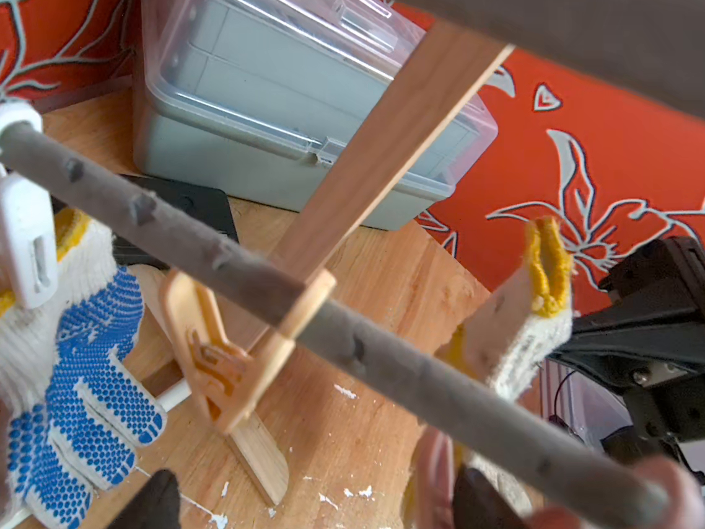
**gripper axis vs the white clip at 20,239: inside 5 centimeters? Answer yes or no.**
no

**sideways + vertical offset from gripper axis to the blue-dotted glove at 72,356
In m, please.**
left: 0.124 meters / down: 0.054 meters

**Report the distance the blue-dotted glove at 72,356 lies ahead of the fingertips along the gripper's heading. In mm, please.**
107 millimeters

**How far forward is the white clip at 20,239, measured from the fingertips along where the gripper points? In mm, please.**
60 millimeters

